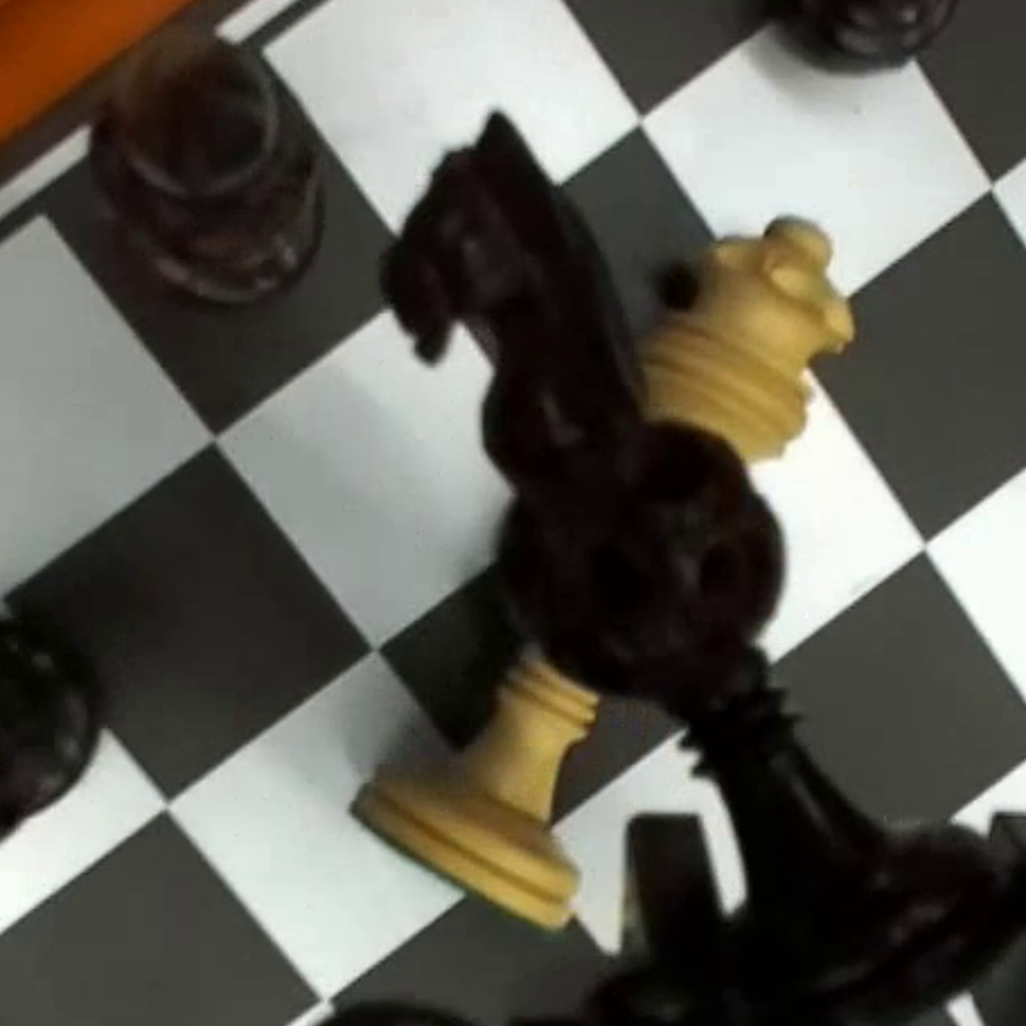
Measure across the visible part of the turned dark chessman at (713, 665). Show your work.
Actual size ≈ 8.8 cm
Endpoints: (431, 184), (918, 1014)
Size in the image = √((918 − 431)² + (1014 − 184)²) = 962 px
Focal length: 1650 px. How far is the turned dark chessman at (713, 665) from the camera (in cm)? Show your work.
Distance from the camera = focal length × actual size / size in the image = 1650 × 8.8 / 962 = 15.1 cm
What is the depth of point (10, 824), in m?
0.209
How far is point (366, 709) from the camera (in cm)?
25.3
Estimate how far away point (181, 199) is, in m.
0.174
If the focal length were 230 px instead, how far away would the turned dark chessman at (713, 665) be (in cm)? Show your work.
Distance from the camera = focal length × actual size / size in the image = 230 × 8.8 / 962 = 2.1 cm
